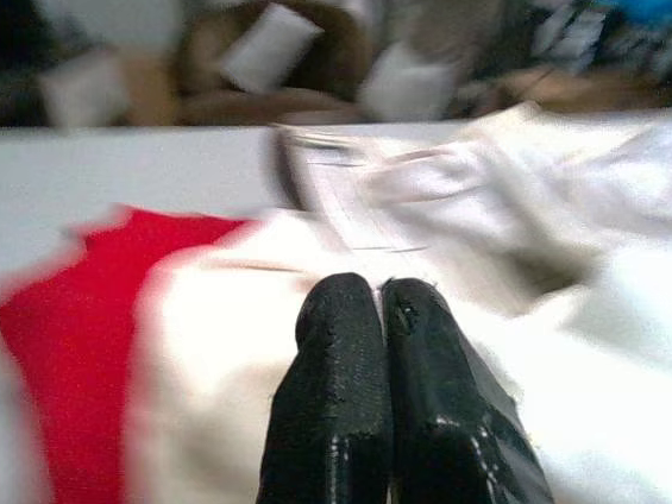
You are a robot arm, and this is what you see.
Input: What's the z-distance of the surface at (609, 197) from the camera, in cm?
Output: 28.7 centimeters
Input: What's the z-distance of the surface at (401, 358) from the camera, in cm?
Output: 6.9 centimeters
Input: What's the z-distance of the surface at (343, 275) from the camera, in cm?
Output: 9.1 centimeters
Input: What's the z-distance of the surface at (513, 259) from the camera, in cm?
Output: 27.6 centimeters
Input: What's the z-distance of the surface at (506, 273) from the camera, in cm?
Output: 27.0 centimeters
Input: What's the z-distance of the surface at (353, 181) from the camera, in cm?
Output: 30.6 centimeters
